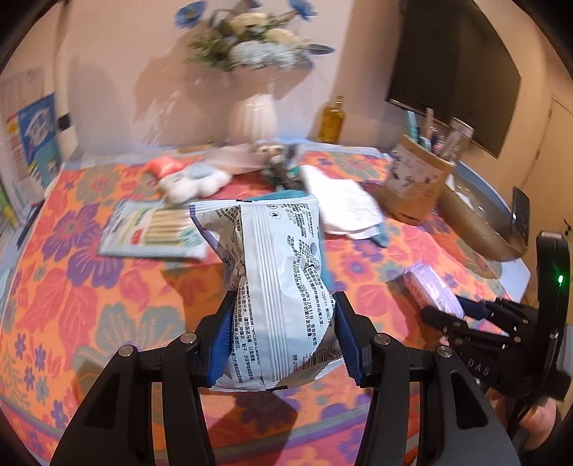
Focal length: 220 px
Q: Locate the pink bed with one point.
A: not in this picture
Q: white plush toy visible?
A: yes
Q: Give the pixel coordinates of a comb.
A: not visible
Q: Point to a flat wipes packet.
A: (154, 233)
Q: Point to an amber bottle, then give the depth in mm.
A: (331, 120), 479 mm
